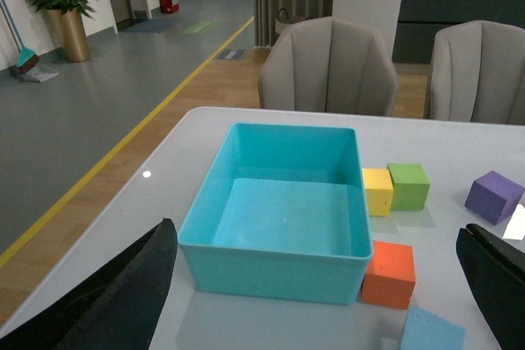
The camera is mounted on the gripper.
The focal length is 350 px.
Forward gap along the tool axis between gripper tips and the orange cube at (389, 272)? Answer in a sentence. The axial distance from the jaws to the orange cube at (389, 272) is 22.2 centimetres.
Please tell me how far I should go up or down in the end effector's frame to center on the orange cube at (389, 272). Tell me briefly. You'd move 26.2 centimetres down.
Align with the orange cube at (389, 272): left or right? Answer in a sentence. The side of the gripper that the orange cube at (389, 272) is on is the right.
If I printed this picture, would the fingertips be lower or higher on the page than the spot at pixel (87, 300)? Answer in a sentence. In the picture, the fingertips appear higher than the spot at pixel (87, 300).
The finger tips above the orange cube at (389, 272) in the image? Yes.
